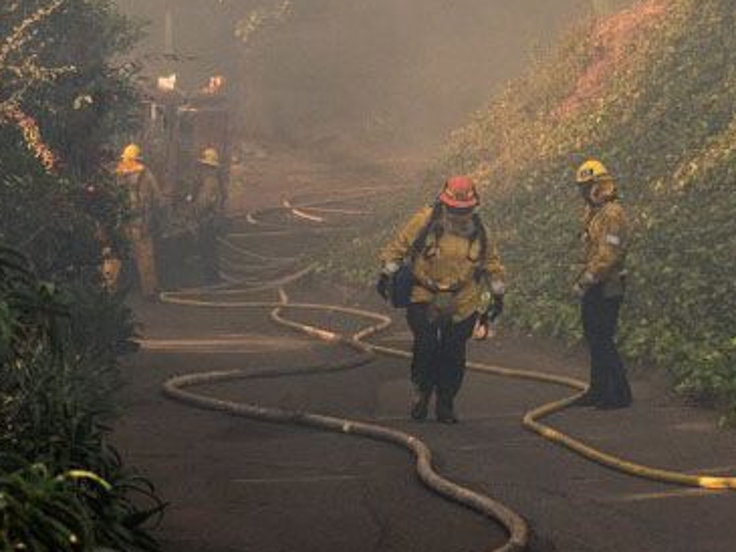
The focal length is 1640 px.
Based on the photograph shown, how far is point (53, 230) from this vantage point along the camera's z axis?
15620 mm

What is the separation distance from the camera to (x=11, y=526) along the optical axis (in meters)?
5.75

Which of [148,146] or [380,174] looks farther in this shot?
[380,174]

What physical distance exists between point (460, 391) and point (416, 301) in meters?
1.75

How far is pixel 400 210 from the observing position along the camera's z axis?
2915cm

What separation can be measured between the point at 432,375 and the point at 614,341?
7.23 ft

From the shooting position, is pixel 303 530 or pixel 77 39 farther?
pixel 77 39

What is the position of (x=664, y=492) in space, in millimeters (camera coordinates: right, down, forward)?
(1963, 1435, 10862)

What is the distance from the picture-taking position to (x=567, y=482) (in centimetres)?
1117

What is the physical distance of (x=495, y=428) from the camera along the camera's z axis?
1348 centimetres

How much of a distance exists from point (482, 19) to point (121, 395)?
3743 centimetres

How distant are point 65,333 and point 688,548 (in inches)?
238

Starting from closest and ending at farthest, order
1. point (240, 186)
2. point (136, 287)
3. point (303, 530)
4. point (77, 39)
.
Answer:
point (303, 530)
point (77, 39)
point (136, 287)
point (240, 186)

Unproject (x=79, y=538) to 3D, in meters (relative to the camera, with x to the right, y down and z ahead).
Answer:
(-1.03, 0.94, 5.97)

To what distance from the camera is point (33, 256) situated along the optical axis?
51.2ft

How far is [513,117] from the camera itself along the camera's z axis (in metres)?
29.4

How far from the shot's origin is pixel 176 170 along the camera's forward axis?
2657 cm

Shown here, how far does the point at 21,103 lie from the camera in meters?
16.7

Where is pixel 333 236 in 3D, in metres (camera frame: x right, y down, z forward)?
(-0.64, -0.73, 30.68)

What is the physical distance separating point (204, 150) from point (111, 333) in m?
11.8

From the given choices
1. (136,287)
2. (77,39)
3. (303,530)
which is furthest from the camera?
(136,287)

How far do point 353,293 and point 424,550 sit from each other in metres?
15.9

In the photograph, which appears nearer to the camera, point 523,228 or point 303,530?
point 303,530
